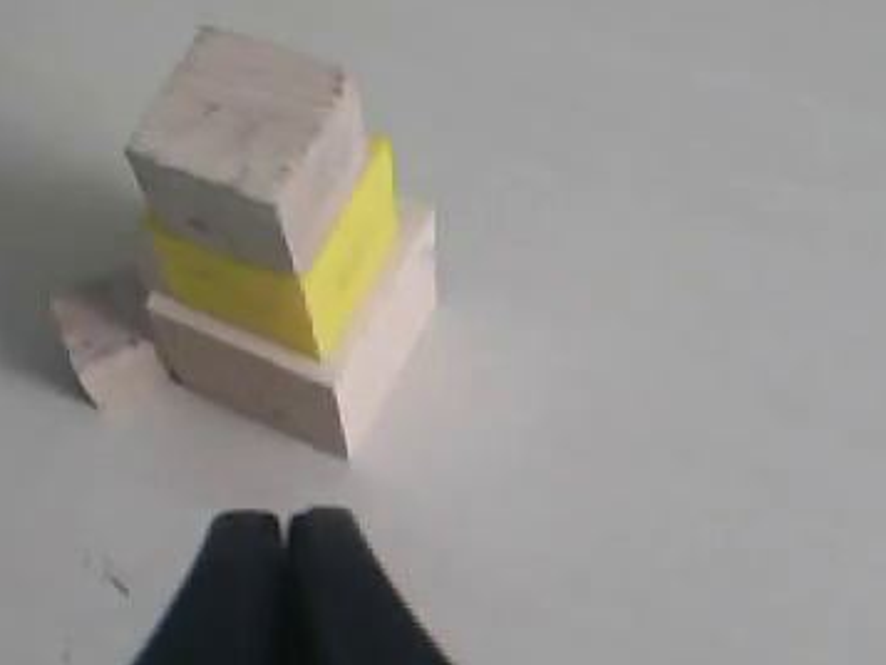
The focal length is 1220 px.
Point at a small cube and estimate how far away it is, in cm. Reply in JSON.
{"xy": [249, 150], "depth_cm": 34.1}
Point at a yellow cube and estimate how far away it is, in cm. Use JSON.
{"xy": [299, 311], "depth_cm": 39.6}
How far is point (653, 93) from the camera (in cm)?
56.1
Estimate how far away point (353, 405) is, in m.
0.459
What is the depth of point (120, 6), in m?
0.635
